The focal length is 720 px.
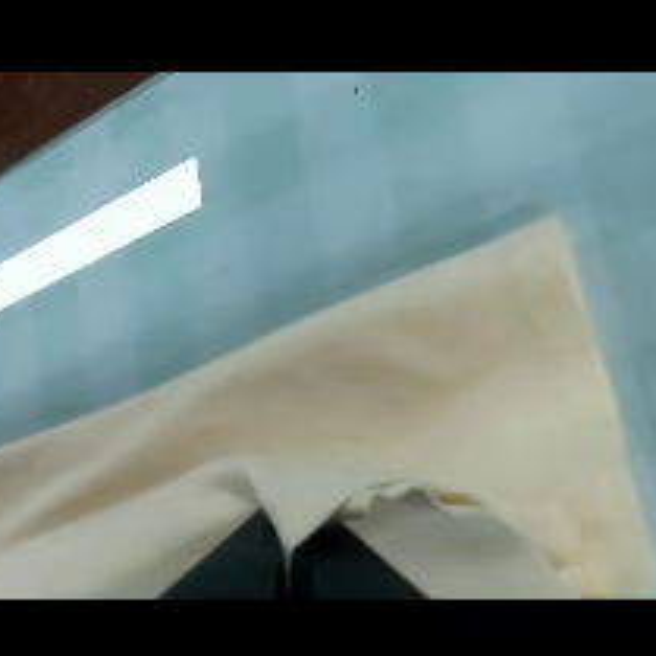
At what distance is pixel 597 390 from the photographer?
27.9 centimetres

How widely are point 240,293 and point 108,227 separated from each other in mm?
109

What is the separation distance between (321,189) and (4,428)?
0.25 metres

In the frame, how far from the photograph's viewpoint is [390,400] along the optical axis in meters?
0.31

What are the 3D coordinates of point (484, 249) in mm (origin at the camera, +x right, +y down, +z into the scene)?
(65, -33, 308)

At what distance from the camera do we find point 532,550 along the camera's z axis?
27.0 cm

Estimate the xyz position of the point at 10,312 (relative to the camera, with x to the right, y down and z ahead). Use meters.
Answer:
(-0.201, -0.010, 0.448)

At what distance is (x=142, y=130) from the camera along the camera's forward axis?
1.384 feet

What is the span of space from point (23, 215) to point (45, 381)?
115 mm

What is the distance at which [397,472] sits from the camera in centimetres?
29.9

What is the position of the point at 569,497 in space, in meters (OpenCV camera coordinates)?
(0.090, 0.064, 0.273)

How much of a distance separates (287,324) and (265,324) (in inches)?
0.50

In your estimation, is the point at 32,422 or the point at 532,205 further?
the point at 32,422

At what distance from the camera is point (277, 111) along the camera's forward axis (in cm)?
37.7

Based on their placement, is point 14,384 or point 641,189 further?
point 14,384

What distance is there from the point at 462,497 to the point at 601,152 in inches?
5.75

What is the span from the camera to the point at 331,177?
1.163 ft

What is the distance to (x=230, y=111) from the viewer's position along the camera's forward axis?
393mm

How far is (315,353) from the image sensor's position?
1.072ft

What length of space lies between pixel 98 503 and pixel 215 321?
0.11 m
